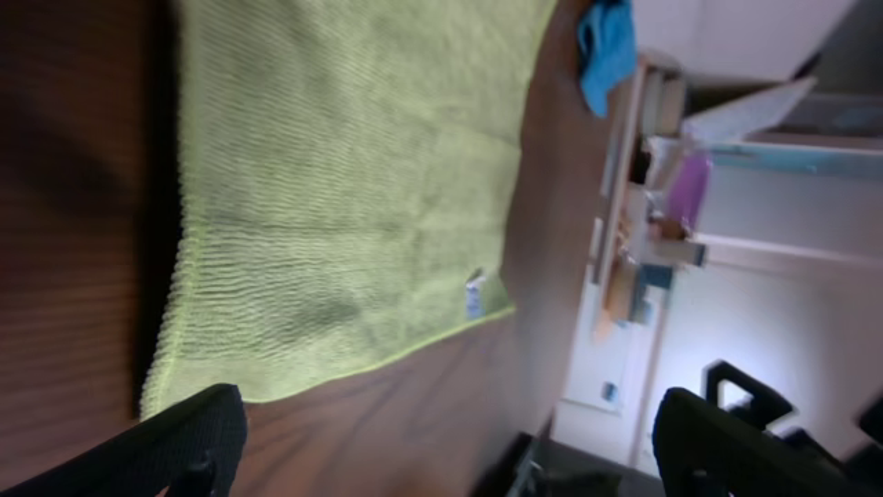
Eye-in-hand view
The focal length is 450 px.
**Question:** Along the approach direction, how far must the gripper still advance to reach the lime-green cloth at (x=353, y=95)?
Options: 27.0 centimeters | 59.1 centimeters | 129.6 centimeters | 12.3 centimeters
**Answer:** 12.3 centimeters

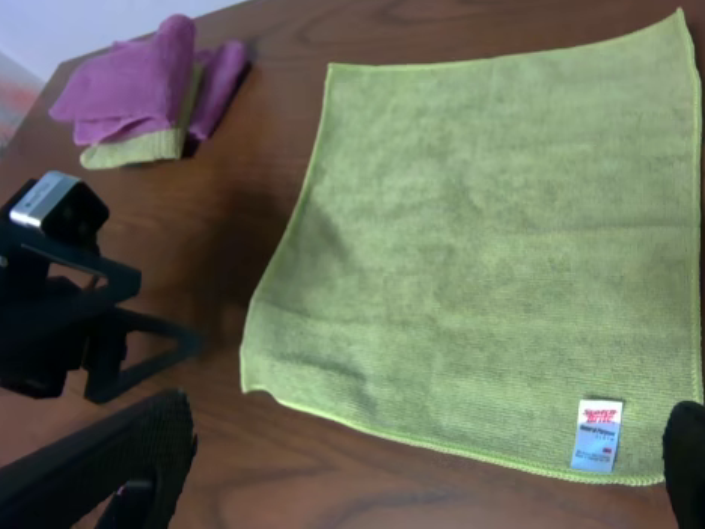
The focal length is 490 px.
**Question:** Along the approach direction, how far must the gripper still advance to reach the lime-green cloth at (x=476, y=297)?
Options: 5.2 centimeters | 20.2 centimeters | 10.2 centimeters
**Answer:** 20.2 centimeters

